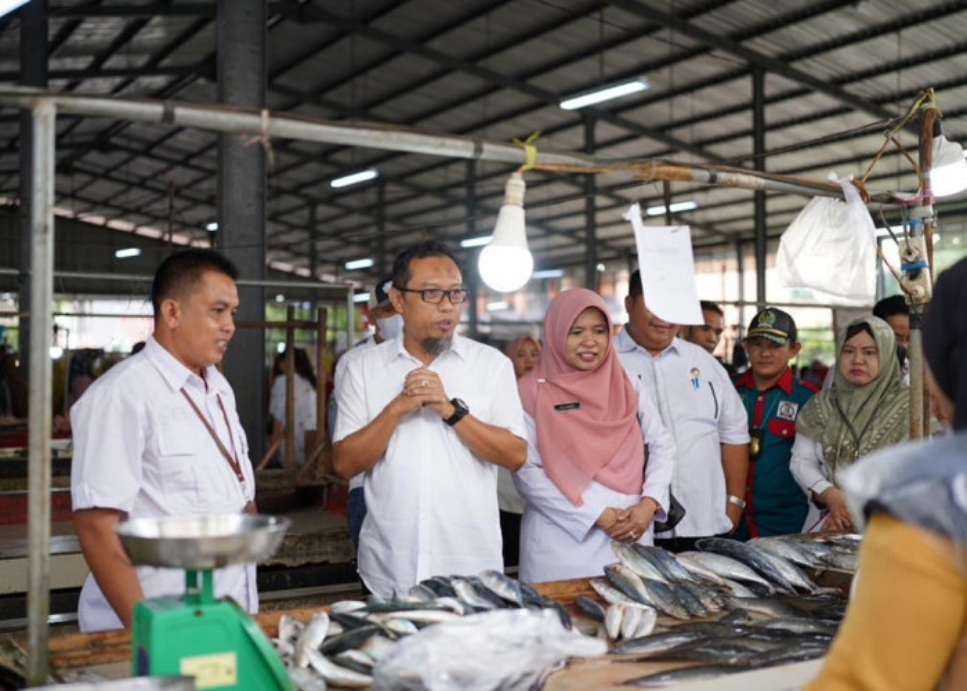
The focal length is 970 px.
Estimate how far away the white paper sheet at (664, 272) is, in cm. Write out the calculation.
Edges: (637, 203), (665, 322)
Physical span ≈ 35.5 cm
Span in pixels = √((665 − 637)² + (322 − 203)²) = 122 px
Distance = focal length × physical span / span in pixels = 970 × 35.5 / 122 = 282.3 cm
